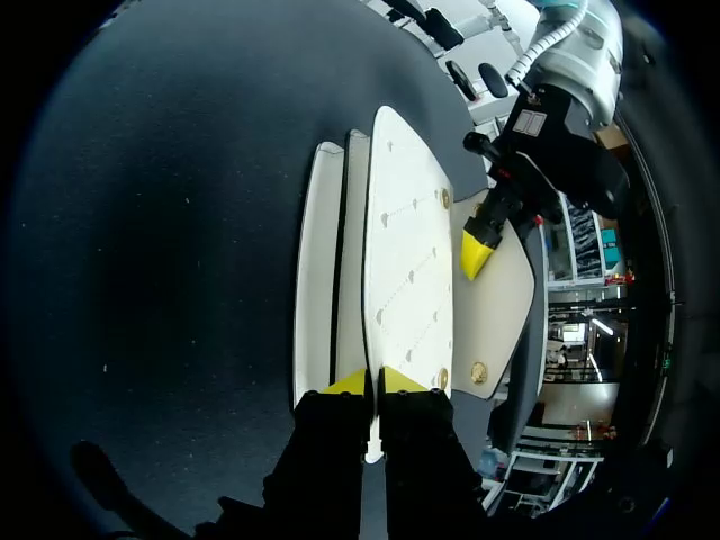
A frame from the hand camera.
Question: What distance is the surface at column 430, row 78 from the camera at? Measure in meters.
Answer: 0.343

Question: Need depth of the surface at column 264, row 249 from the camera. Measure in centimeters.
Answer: 12.9

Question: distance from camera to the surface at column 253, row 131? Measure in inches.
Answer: 4.8

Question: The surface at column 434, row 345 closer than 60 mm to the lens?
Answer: no

